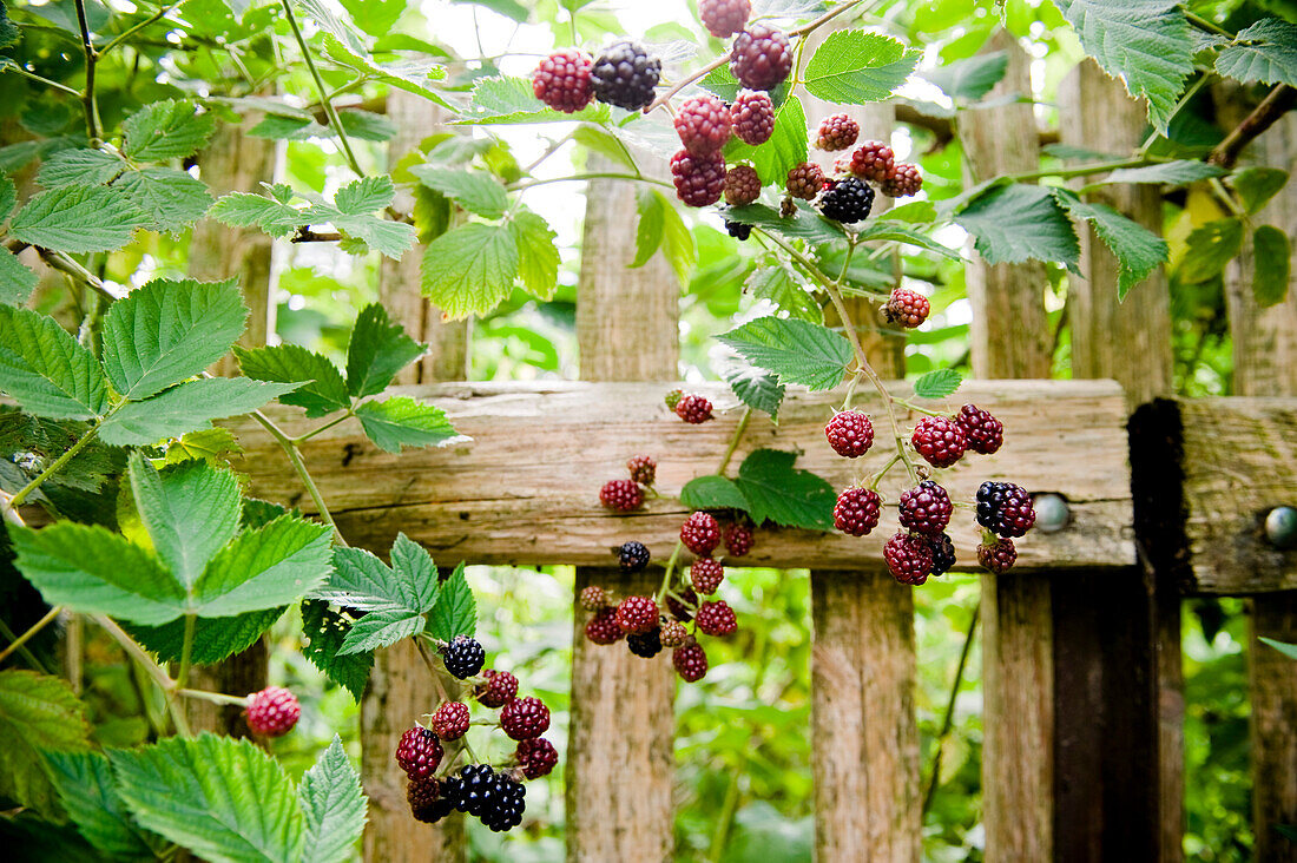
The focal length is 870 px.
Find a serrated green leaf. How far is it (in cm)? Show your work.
Location: (170, 333)
Endpoints: (104, 369), (241, 296)
Apparent size = √((241 - 104)² + (369 - 296)²) = 155 px
Physical size ≈ 5.9 cm
Distance from the camera = focal length · physical size / apparent size = 870 · 5.9 / 155 = 33.1 cm
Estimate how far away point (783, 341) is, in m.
0.386
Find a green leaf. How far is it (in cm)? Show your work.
Location: (185, 409)
Endpoints: (100, 433), (295, 386)
Apparent size = √((295 - 100)² + (433 - 386)²) = 201 px
Physical size ≈ 7.3 cm
Distance from the camera = focal length · physical size / apparent size = 870 · 7.3 / 201 = 31.6 cm
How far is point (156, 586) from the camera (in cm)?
27.0
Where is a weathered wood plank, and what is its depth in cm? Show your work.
Location: (604, 426)
Endpoints: (247, 472), (1123, 472)
Apparent size = 1123 - 247 = 876 px
Physical size ≈ 51.5 cm
Distance from the camera = focal length · physical size / apparent size = 870 · 51.5 / 876 = 51.1 cm
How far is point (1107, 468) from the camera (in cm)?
50.6
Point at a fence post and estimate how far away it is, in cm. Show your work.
Location: (1118, 605)
Endpoints: (1112, 79), (1125, 851)
Apparent size = √((1125 - 1112)² + (851 - 79)²) = 772 px
Physical size ≈ 50.3 cm
Distance from the camera = focal length · physical size / apparent size = 870 · 50.3 / 772 = 56.7 cm
